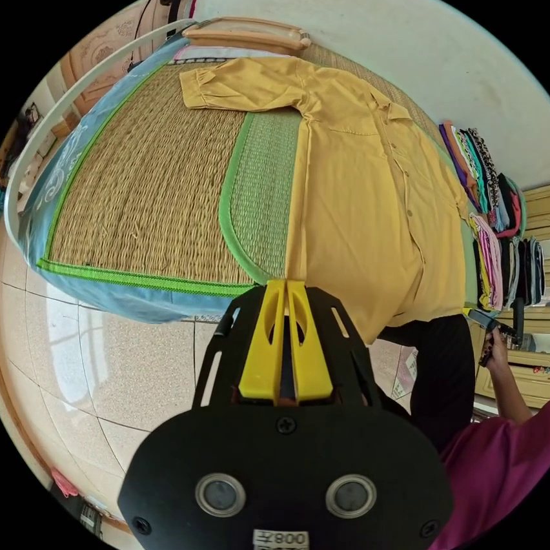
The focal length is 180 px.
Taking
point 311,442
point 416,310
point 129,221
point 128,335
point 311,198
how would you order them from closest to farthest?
point 311,442 → point 129,221 → point 311,198 → point 416,310 → point 128,335

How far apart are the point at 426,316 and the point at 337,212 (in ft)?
1.220

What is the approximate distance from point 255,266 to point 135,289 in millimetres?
178

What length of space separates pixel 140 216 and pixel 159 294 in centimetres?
11.7

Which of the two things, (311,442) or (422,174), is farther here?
(422,174)

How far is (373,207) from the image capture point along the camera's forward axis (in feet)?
1.049

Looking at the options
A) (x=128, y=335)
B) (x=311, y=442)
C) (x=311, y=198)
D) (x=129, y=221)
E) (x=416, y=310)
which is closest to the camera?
(x=311, y=442)

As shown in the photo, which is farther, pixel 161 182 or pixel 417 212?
pixel 417 212

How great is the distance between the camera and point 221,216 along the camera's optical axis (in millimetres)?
244

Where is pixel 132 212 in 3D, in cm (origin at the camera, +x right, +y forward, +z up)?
(-20.8, 20.9, 9.4)

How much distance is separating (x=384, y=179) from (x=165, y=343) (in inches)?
41.07

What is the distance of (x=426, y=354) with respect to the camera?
0.434m

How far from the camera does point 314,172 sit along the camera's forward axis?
0.288 m

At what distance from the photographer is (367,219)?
0.312m

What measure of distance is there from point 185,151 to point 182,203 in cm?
10.2

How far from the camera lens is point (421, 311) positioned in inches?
13.97

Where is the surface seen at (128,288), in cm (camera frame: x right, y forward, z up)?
(-21.1, 21.1, -1.6)

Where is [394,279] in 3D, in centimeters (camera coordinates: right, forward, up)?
(23.6, 31.3, -0.6)

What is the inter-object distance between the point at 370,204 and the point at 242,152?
25.7 centimetres

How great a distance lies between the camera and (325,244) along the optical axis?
0.284 meters

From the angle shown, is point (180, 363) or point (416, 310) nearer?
point (416, 310)

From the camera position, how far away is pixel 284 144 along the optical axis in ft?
0.943

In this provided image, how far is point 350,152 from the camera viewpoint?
321 mm
